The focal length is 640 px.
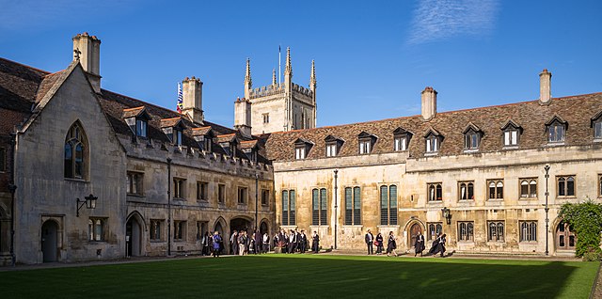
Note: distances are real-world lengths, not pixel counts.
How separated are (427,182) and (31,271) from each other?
82.6 ft

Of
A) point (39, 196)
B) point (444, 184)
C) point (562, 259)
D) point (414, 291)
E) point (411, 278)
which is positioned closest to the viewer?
point (414, 291)

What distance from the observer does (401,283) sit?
680 inches

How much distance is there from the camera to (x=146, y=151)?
34031 millimetres

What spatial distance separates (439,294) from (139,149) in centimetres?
2237

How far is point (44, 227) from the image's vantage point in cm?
2844

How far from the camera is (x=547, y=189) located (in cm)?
3606

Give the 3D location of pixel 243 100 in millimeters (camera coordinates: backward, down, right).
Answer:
(-49031, -3769, -4415)

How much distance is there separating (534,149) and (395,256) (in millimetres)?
10063

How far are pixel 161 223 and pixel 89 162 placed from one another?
263 inches

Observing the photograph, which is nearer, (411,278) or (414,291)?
(414,291)

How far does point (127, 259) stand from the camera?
99.6 ft

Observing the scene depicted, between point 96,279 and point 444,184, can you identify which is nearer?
point 96,279

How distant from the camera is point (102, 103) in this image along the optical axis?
34219 mm

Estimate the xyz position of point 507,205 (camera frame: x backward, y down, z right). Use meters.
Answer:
(-37.34, 3.25, 12.00)

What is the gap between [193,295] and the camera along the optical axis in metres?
14.2

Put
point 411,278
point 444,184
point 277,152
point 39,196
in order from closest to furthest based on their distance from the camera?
point 411,278
point 39,196
point 444,184
point 277,152

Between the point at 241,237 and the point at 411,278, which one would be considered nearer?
the point at 411,278

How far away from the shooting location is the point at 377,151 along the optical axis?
42094mm

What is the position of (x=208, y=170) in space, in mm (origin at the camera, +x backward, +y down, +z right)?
(-39125, 1289, -5642)

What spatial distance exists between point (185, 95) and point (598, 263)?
2755 centimetres

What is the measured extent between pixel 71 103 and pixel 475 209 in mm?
23387

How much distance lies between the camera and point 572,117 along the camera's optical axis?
37156mm
